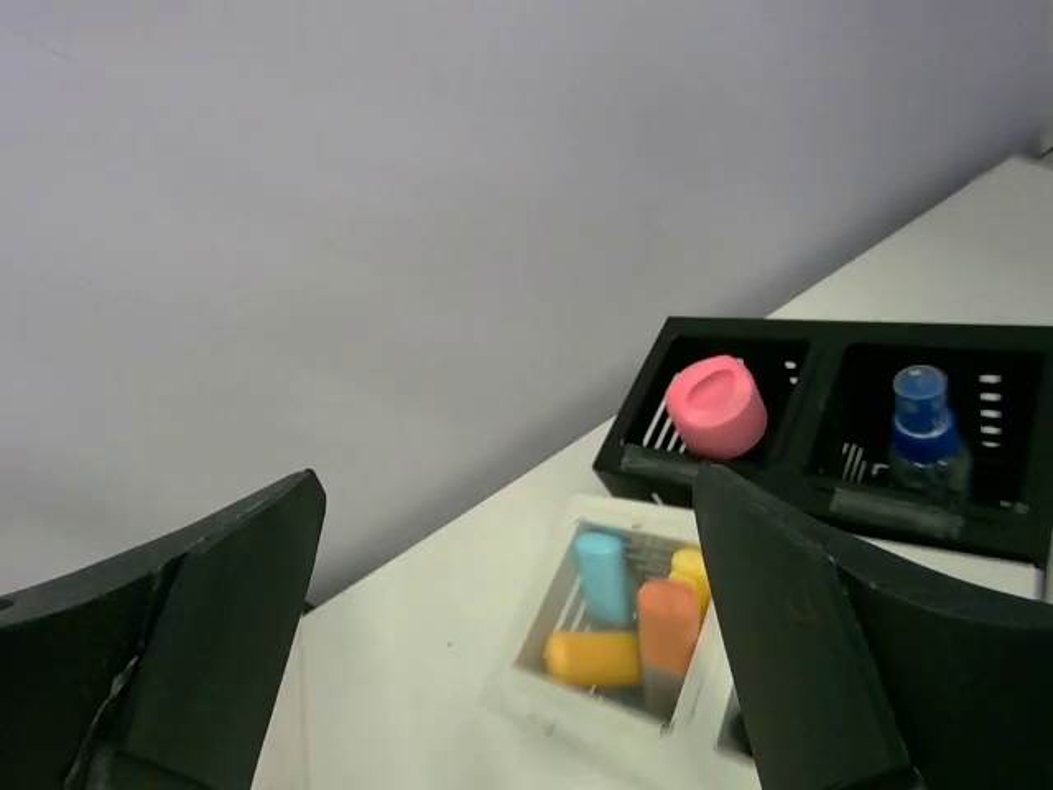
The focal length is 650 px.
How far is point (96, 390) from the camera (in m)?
0.406
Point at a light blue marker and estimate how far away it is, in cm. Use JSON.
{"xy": [598, 550], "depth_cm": 29.1}
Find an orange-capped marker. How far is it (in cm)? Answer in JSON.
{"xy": [667, 604], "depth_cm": 24.5}
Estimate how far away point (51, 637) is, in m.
0.066
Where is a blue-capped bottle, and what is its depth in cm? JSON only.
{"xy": [930, 461], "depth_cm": 25.7}
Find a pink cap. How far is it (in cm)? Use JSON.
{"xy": [714, 404], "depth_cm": 28.7}
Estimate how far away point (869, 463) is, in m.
0.298
